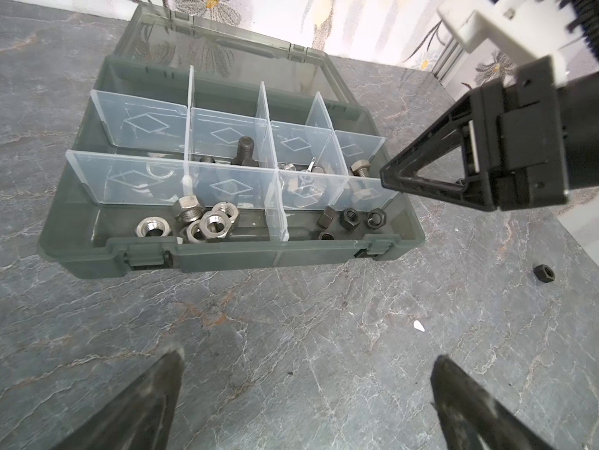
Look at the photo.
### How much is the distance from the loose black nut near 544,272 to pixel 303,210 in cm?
35.1 centimeters

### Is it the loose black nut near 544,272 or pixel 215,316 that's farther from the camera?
the loose black nut near 544,272

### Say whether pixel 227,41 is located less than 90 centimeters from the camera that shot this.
yes

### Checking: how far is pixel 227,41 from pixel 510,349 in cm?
54.9 centimeters

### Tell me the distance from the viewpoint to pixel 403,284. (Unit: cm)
27.2 centimeters

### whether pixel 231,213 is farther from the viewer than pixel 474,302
no

